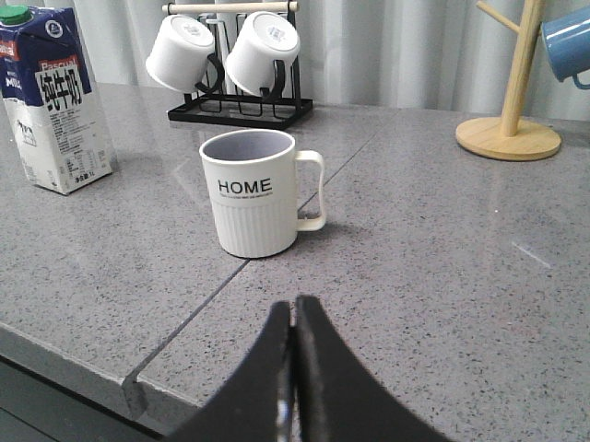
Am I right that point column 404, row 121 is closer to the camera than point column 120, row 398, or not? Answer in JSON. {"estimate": false}
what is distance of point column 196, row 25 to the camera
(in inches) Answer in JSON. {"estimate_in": 28.6}
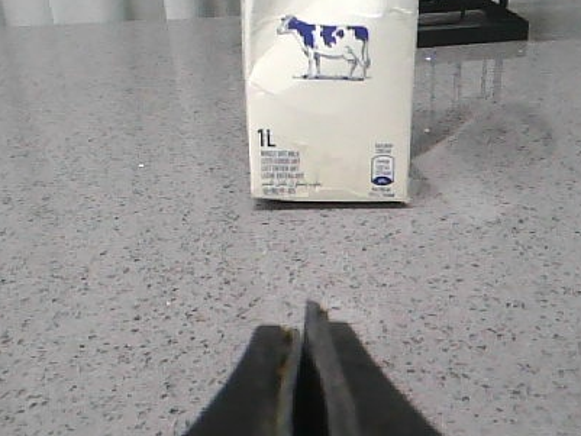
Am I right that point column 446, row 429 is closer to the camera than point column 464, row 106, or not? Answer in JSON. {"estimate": true}
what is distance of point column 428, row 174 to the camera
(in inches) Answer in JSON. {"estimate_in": 14.4}
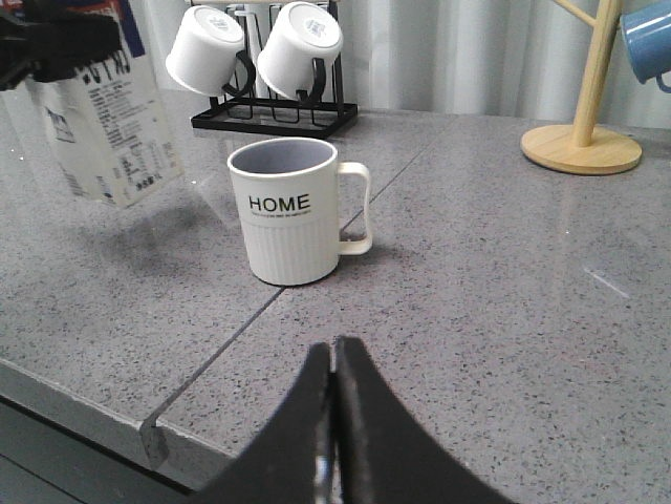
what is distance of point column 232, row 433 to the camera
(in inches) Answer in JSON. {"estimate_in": 11.3}
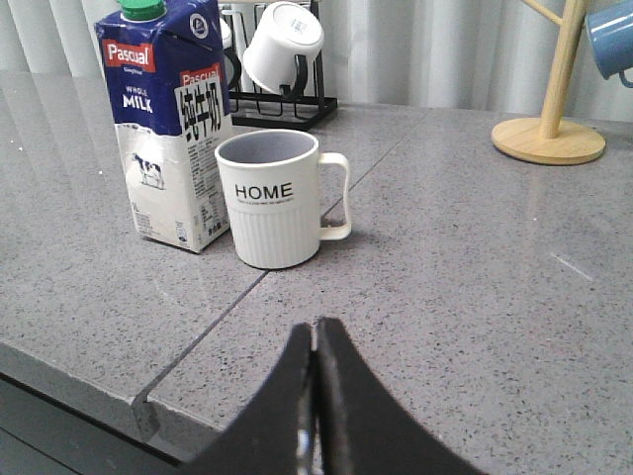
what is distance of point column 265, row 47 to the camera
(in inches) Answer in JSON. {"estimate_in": 25.1}
